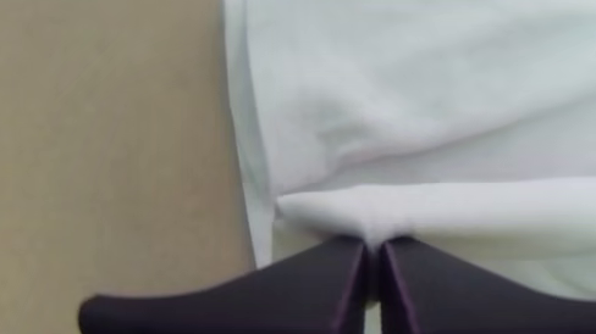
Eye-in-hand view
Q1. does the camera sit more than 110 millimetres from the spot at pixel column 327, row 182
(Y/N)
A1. Y

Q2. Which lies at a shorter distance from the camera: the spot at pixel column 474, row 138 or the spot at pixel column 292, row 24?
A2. Should be the spot at pixel column 292, row 24.

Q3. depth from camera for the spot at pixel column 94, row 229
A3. Roughly 199 millimetres from the viewpoint.

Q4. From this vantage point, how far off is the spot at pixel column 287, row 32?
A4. 189 millimetres from the camera.

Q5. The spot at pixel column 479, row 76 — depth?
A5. That's 201 millimetres.

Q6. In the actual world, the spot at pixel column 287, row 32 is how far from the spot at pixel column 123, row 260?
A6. roughly 139 millimetres

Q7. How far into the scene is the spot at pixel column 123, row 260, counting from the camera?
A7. 200 millimetres from the camera.

